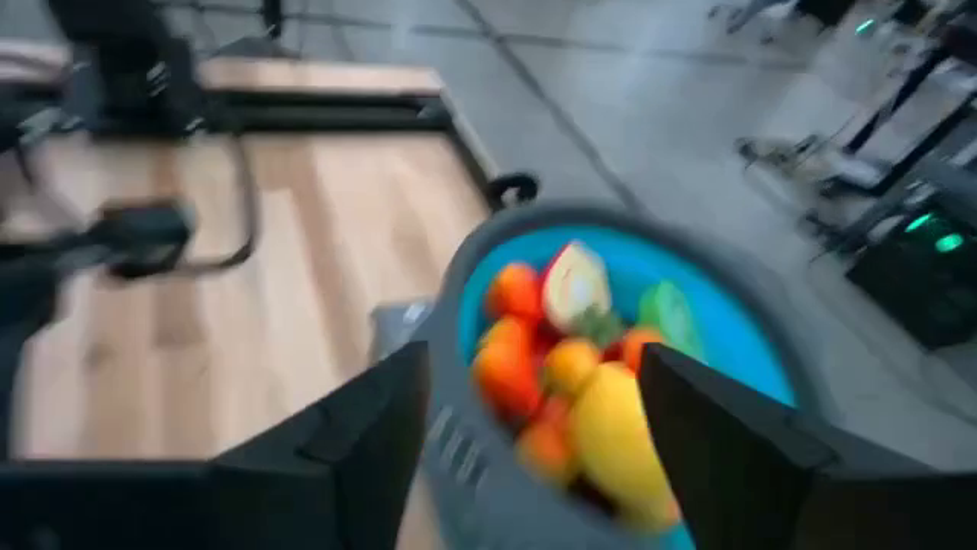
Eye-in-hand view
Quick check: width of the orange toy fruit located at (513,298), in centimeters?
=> Just about 2.8 centimeters.
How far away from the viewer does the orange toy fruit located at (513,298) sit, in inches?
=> It's about 10.1 inches away.
